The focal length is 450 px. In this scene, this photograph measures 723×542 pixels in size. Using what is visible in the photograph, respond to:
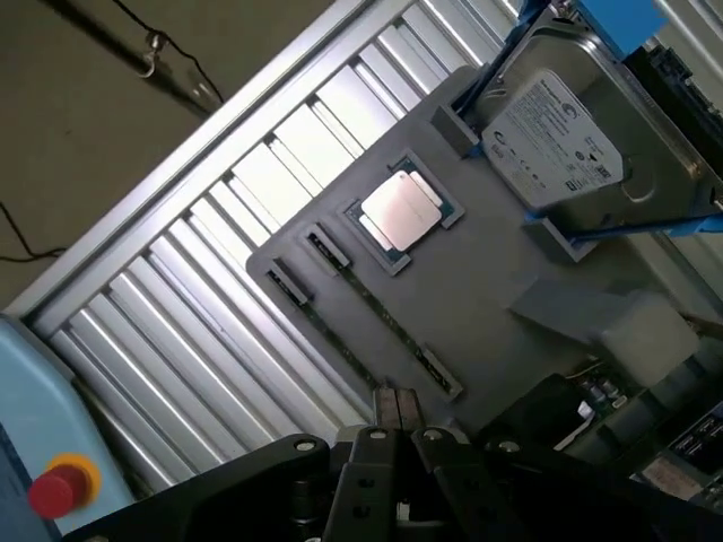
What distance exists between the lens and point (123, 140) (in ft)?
3.838

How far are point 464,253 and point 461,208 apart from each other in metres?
0.032

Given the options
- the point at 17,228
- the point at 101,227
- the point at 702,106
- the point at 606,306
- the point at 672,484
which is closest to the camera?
the point at 702,106

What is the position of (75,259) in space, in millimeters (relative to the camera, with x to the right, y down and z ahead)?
(-204, -12, 314)

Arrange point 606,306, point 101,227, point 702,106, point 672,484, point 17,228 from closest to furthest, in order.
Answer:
point 702,106, point 606,306, point 672,484, point 101,227, point 17,228

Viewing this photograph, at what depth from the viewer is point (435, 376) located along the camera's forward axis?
288 millimetres

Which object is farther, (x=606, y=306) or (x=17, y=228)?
(x=17, y=228)

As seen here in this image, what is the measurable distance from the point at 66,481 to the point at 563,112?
340 mm

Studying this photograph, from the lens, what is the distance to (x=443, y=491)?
0.271 feet

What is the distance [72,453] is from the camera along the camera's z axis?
284 millimetres

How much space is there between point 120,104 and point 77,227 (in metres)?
0.348

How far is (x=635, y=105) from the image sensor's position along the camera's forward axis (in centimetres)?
15.7

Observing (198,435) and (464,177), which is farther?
(198,435)

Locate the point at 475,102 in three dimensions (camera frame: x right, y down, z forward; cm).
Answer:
(6.6, -10.1, 25.6)

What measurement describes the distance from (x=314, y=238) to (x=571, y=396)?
0.581 feet

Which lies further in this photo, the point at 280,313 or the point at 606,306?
the point at 280,313

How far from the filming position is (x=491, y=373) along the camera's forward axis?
0.308m

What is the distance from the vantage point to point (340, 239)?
303 millimetres

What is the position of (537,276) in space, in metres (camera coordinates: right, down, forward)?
(0.121, 0.000, 0.304)

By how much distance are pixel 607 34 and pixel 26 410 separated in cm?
36.8

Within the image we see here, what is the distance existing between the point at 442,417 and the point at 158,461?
0.209 metres

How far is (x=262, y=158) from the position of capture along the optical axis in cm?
31.0

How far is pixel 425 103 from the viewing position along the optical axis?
300 millimetres
